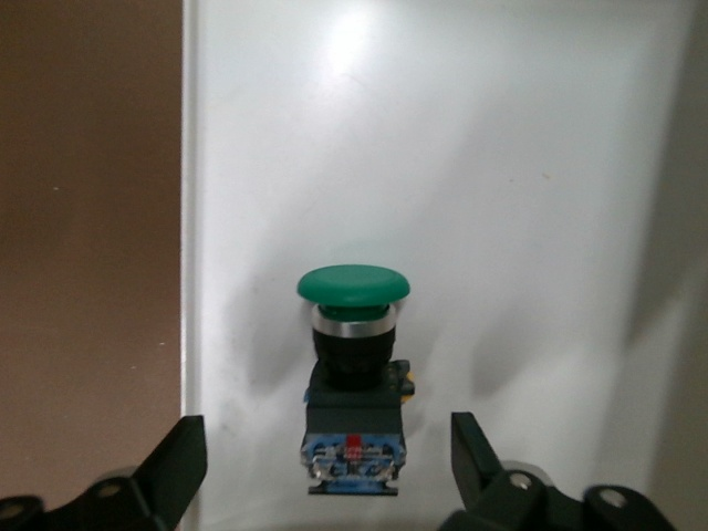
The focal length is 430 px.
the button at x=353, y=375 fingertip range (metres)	0.032
